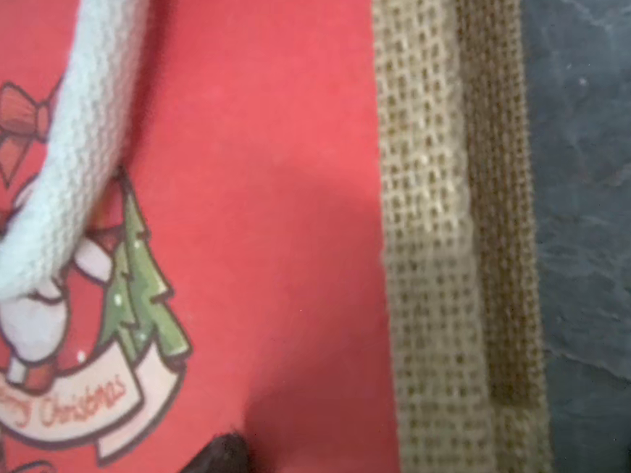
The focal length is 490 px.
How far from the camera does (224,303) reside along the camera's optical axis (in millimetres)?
115

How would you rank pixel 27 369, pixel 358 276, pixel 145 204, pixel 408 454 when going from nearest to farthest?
pixel 408 454, pixel 358 276, pixel 145 204, pixel 27 369

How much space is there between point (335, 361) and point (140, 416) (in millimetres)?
54

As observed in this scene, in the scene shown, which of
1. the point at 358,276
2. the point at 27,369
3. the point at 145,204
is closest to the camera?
the point at 358,276

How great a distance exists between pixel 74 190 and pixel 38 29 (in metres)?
0.04

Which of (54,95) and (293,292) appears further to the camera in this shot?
(54,95)

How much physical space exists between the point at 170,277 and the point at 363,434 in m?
0.05

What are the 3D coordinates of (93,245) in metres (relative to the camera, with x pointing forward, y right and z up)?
(0.134, -0.050, -0.001)

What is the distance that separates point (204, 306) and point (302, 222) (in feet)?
0.10

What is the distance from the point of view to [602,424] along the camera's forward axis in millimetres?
92

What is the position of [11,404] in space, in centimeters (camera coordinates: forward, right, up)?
(15.9, -7.6, -4.0)

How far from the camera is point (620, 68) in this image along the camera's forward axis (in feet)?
0.27

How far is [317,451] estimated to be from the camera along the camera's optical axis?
10.9 centimetres

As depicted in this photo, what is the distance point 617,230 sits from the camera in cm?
8.6

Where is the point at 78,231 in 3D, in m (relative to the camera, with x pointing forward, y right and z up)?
(0.128, -0.051, 0.002)

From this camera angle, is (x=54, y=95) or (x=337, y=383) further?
(x=54, y=95)

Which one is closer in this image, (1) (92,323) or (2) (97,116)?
(2) (97,116)

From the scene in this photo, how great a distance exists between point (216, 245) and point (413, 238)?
2.03 inches

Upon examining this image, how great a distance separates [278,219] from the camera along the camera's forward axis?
0.10 m

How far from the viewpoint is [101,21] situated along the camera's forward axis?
0.337 ft

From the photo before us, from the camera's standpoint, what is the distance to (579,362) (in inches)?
3.67

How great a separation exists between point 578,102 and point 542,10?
0.78 inches

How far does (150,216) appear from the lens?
12.2cm
